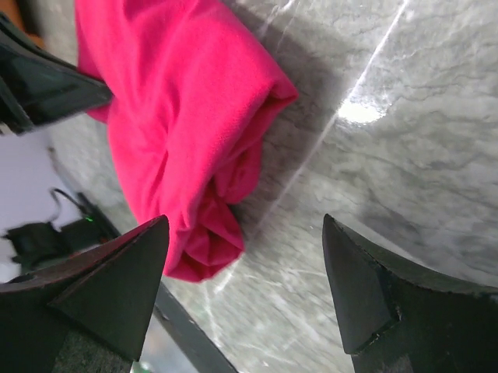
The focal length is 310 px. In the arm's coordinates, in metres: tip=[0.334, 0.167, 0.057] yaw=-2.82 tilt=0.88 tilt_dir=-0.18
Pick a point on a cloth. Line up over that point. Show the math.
Cloth: pixel (199, 91)
Where the gripper would land: (302, 191)
Gap right in the image ≈ -0.038 m
Gap up in the image ≈ 0.056 m
Image right, in the arm's axes = (cos(yaw), sin(yaw)) = (cos(-2.82), sin(-2.82)) = (-0.949, -0.316)
Image up, in the arm's axes = (-sin(yaw), cos(yaw)) = (0.316, -0.949)
Move = gap right × image right + gap up × image up = -0.038 × (-0.949, -0.316) + 0.056 × (0.316, -0.949) = (0.054, -0.041) m
New position = tip + move = (0.334, 0.167) + (0.054, -0.041) = (0.388, 0.126) m
Length of the move = √(0.054² + (-0.041)²) = 0.068 m
Lined up before the move (within 0.02 m)? 0.068 ≥ 0.02, so no
